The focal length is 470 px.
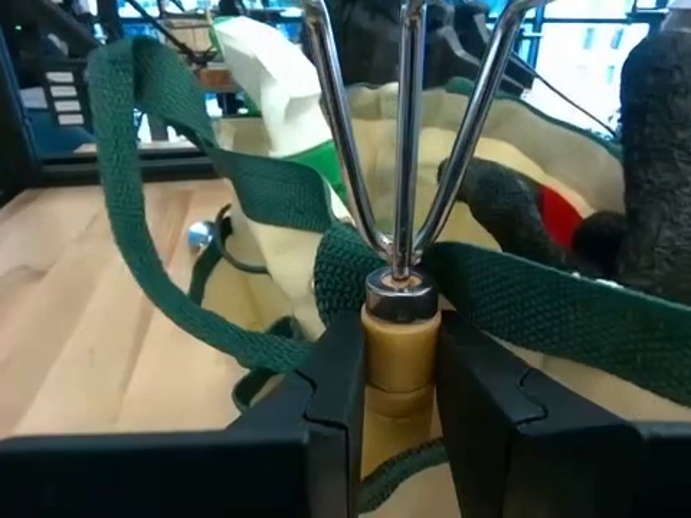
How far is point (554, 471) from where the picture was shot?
0.171 feet

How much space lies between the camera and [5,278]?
0.361 m

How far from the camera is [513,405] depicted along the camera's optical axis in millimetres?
65

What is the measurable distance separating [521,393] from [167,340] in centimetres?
26.6

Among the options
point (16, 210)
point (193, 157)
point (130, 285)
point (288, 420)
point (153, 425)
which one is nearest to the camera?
point (288, 420)

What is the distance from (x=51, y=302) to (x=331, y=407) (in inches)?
13.26

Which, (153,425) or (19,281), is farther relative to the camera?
(19,281)

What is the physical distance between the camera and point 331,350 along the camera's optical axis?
0.084 m

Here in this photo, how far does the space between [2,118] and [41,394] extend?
364 mm

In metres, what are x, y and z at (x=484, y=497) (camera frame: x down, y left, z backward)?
(0.037, -0.022, -0.073)

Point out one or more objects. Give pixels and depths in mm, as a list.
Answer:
- fork (399, 311): 91 mm

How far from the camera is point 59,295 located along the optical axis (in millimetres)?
340

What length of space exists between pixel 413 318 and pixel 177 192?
18.59 inches

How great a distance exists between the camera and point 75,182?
524 mm

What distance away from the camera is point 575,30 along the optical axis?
407.5cm

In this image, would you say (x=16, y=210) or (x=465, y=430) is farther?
(x=16, y=210)

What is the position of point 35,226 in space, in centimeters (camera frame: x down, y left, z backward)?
(-3.0, 28.7, -44.2)

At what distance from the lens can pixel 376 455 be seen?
9.8cm
